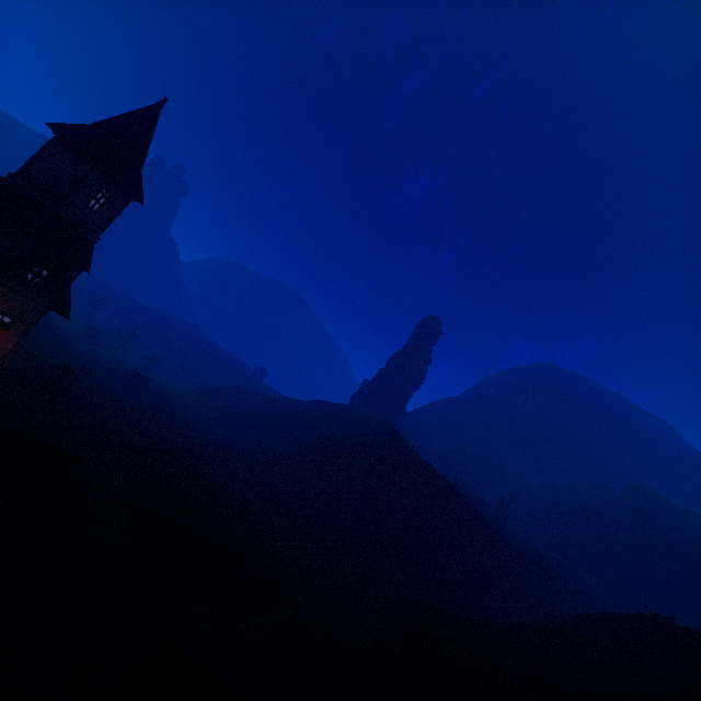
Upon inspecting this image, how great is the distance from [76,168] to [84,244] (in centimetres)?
416

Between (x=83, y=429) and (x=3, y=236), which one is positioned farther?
(x=83, y=429)

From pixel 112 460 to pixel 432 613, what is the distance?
733 inches

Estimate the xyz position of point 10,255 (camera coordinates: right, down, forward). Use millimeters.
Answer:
(-16980, -4730, 17500)

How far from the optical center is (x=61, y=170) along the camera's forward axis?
63.1 feet

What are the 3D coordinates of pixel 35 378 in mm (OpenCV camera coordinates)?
(-22447, 1991, 24984)

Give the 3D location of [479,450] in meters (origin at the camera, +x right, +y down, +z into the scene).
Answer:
(28.69, 22.34, 78.12)

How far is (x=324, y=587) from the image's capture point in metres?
19.1

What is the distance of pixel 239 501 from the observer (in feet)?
82.5

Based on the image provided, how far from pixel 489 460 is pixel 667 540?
106ft

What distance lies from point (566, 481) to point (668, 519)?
2686 cm

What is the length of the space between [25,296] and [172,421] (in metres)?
23.0

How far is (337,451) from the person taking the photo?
4081 cm

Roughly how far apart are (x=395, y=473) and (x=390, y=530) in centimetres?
634

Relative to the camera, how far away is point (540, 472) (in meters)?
79.9

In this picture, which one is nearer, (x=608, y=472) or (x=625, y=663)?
(x=625, y=663)

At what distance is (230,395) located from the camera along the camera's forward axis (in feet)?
212

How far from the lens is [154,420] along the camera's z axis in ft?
114

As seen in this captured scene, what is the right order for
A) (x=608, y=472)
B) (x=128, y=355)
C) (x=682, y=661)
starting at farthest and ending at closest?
(x=608, y=472), (x=128, y=355), (x=682, y=661)

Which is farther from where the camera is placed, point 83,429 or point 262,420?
point 262,420

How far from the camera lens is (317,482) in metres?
35.6

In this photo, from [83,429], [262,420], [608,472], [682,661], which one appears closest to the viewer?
[682,661]

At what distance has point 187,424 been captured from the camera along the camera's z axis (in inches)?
1658
